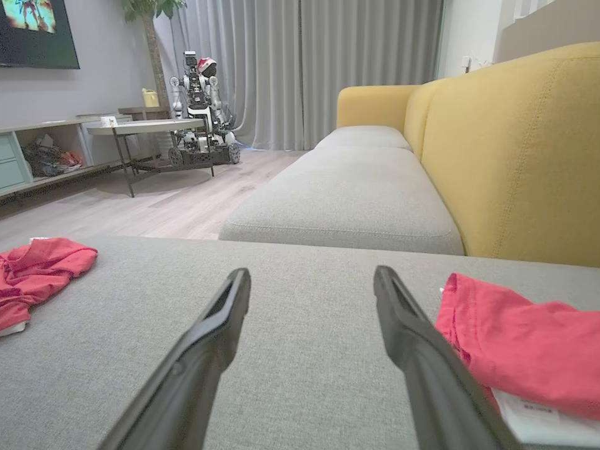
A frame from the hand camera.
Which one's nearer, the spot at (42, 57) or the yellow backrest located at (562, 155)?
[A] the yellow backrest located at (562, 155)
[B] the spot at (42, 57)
A
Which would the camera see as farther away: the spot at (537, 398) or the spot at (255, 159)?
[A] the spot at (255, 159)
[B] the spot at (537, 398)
A
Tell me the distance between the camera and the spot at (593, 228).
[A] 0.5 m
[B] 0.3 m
A
